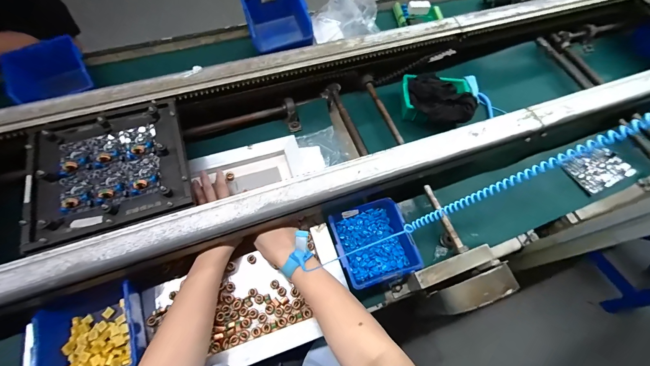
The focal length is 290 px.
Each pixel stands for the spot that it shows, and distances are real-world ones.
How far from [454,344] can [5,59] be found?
1.396 metres

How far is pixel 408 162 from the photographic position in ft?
1.565

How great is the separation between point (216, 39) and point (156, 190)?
395 millimetres

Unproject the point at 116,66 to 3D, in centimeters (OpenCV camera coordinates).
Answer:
(-45.4, -25.3, 62.7)

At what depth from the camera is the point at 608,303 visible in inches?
43.41

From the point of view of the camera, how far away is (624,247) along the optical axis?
1.239 metres

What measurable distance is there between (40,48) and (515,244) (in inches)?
38.00

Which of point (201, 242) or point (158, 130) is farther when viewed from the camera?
point (158, 130)

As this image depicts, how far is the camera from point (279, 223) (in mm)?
465

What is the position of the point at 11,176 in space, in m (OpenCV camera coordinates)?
(-0.556, -0.011, 0.509)

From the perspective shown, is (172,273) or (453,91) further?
(453,91)

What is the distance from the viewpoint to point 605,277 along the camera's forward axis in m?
1.118

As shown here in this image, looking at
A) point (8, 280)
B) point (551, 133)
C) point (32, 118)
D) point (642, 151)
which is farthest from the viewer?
point (642, 151)

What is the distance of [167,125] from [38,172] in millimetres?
180

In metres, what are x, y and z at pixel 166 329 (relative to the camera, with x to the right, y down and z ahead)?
(-0.196, 0.181, 0.355)

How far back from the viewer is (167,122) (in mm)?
482

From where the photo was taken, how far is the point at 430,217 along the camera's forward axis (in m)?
0.261

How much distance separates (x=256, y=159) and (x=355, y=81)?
28.2cm

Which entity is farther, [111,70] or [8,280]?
[111,70]

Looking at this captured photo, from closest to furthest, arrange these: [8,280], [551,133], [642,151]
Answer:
[8,280] < [551,133] < [642,151]

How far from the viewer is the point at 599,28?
2.557 feet

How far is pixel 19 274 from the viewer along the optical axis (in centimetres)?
36.1

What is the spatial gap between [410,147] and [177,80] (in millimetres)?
434
